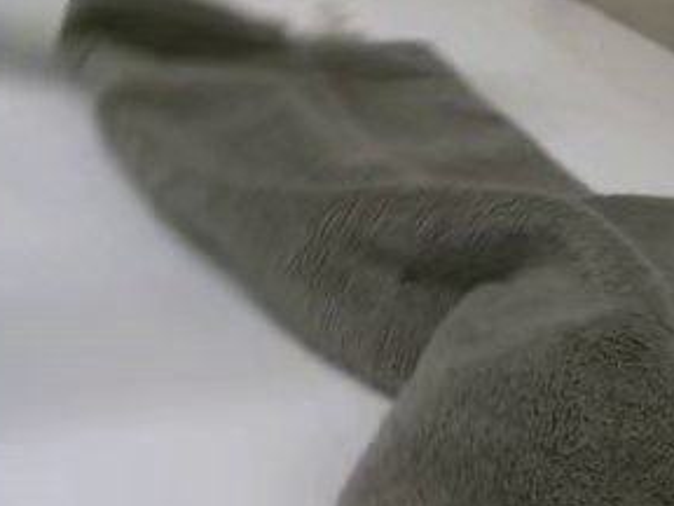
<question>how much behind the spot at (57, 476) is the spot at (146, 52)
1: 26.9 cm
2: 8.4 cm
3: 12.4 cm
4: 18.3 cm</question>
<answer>1</answer>
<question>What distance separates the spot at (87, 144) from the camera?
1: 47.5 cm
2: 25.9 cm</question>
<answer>1</answer>
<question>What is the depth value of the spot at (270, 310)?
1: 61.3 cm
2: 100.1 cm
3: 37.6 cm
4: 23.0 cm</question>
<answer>3</answer>
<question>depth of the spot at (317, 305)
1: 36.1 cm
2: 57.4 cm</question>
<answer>1</answer>
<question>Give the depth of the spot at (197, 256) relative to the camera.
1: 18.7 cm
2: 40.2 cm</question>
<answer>2</answer>
